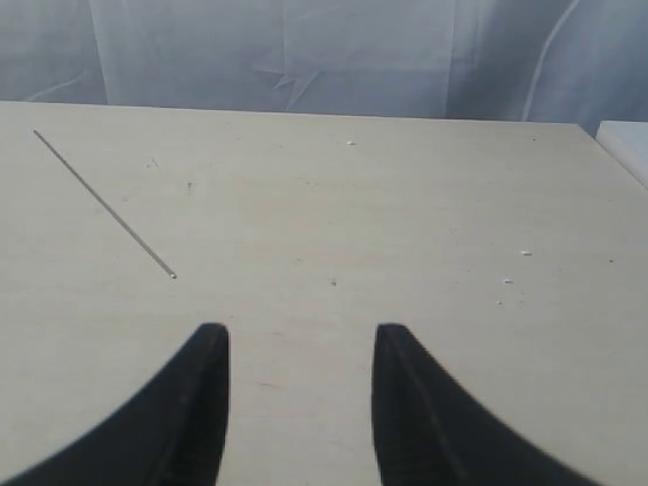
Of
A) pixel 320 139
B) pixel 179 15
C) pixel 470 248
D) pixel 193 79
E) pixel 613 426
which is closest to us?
pixel 613 426

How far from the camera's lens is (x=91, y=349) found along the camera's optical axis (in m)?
0.354

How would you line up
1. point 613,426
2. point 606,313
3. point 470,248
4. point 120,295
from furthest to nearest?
point 470,248, point 606,313, point 120,295, point 613,426

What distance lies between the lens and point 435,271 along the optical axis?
0.446m

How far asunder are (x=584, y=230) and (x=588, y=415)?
8.23 inches

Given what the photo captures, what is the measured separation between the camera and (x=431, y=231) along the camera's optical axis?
0.490 m

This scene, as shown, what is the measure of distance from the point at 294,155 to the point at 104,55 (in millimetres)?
306

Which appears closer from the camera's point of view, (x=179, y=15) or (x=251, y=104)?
(x=179, y=15)

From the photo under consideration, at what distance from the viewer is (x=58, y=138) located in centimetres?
57.3

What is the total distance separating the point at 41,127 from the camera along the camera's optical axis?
23.32 inches

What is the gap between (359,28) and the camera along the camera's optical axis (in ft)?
2.305

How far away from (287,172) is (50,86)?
38.3cm

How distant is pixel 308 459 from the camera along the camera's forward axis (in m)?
0.309

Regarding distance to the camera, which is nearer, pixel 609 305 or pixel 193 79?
pixel 609 305

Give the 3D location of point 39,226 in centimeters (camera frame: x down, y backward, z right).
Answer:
(-1.3, -45.0, -22.4)

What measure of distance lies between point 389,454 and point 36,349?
0.308m

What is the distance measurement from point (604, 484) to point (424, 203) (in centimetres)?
27.3

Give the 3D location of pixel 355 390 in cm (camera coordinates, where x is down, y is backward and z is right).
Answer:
(8.7, -34.7, 1.8)

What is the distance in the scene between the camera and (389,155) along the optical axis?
0.599m

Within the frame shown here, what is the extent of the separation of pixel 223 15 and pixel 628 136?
482 millimetres

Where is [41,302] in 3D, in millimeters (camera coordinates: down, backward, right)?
(39, -382, -187)

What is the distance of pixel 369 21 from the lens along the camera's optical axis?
2.293 feet

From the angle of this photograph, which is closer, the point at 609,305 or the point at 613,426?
the point at 613,426
